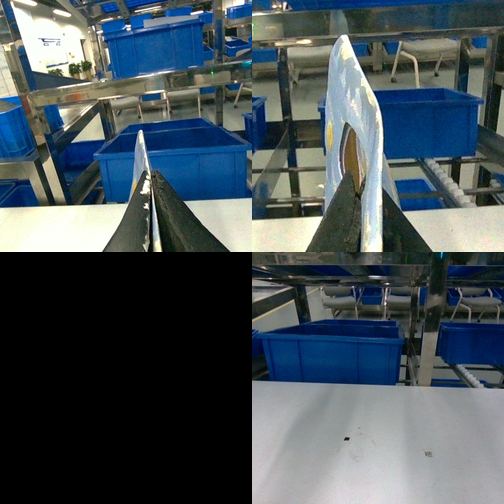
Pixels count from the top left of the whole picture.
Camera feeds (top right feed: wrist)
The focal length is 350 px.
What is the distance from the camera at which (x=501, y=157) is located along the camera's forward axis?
3.572ft

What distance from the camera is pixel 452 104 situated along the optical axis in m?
1.048

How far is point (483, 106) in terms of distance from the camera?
1.371 m

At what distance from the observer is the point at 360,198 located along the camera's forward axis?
88 mm

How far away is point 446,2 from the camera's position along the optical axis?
20.79 inches

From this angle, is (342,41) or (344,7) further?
(344,7)

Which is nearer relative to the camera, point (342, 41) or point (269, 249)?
point (342, 41)

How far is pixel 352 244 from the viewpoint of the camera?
0.076 meters

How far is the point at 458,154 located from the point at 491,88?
13.57 inches

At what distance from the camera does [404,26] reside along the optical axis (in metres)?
0.490

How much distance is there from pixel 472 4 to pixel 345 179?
45.9cm

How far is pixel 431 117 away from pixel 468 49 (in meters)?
0.379

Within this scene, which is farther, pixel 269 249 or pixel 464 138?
pixel 464 138

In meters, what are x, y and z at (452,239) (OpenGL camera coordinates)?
(0.112, -0.175, -0.581)

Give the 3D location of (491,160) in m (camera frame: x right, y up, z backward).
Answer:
(0.330, -0.099, -1.117)

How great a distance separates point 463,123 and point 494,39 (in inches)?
14.12

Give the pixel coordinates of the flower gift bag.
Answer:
(357, 146)

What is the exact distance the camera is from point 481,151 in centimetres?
118.5
